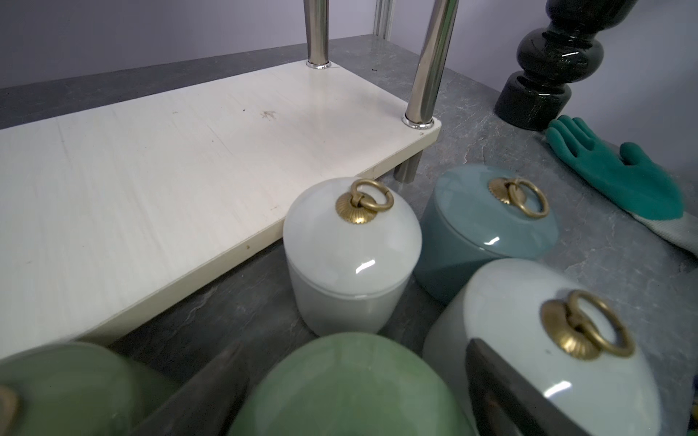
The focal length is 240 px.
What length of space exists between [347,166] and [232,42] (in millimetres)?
498

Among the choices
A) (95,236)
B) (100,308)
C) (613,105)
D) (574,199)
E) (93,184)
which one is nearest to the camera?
(100,308)

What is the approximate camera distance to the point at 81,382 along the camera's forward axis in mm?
81

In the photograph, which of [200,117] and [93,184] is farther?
[200,117]

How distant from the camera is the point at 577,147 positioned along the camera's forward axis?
327 mm

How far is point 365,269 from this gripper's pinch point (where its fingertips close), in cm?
3.2

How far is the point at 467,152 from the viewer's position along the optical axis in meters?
0.33

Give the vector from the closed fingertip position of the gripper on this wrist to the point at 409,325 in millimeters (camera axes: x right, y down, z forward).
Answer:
(42, 25, 84)

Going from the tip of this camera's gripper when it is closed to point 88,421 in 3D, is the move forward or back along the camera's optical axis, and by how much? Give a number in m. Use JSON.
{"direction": "back", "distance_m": 0.021}

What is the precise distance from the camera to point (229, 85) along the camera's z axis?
0.838ft

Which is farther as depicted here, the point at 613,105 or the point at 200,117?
the point at 613,105

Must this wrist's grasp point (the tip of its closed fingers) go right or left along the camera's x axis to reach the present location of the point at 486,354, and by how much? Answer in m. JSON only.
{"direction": "right", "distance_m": 0.046}

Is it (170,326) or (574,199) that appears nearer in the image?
(170,326)

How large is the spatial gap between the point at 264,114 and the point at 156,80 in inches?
12.13

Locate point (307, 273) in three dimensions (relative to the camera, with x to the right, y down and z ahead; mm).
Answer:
(-20, 25, 110)

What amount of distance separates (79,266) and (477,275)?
19.7cm

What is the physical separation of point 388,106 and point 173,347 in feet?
0.85

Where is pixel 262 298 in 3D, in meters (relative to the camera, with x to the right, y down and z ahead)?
(-0.066, 0.058, 0.182)

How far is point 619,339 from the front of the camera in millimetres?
94

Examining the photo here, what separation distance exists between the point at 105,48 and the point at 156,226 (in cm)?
47.2

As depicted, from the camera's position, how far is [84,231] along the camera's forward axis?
132mm

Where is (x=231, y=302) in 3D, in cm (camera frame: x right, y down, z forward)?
(-8.8, 6.0, 17.8)

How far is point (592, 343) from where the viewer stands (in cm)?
9.2

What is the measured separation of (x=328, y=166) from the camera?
18.5 centimetres

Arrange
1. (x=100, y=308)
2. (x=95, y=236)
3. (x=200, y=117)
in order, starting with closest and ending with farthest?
(x=100, y=308), (x=95, y=236), (x=200, y=117)

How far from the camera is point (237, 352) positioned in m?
0.09

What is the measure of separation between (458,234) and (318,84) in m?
0.22
